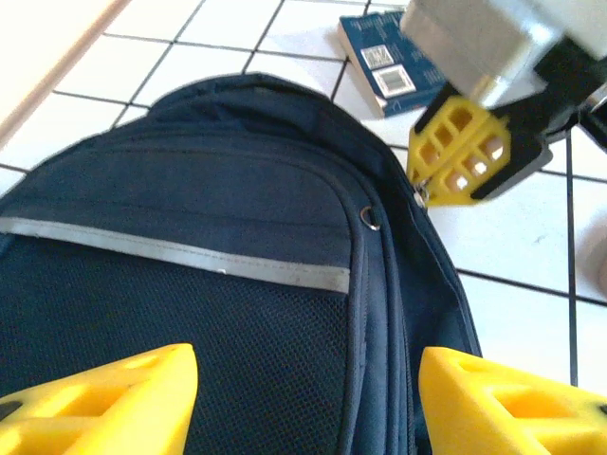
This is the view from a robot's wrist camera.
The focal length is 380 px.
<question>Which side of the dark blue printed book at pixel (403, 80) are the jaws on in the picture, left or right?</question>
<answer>left</answer>
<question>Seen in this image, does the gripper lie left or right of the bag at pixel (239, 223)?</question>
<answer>right</answer>
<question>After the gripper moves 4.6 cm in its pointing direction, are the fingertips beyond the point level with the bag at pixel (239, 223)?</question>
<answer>No.</answer>
